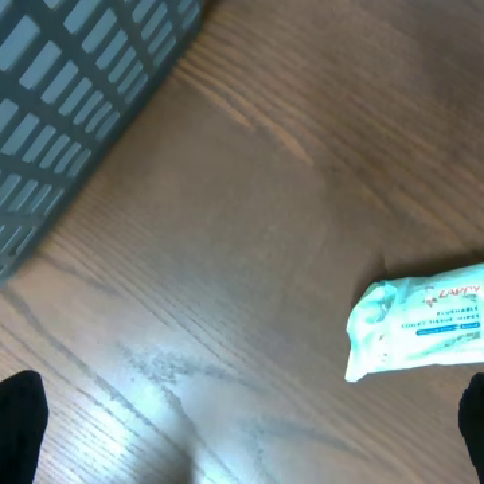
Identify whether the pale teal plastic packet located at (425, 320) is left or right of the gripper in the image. Right.
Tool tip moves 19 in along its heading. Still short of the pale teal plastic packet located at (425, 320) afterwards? Nope.
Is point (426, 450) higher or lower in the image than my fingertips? Lower.
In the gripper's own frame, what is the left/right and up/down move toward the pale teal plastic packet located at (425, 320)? Right 5.4 in, then down 5.1 in.
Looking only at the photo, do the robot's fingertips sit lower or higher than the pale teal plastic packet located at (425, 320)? Lower.
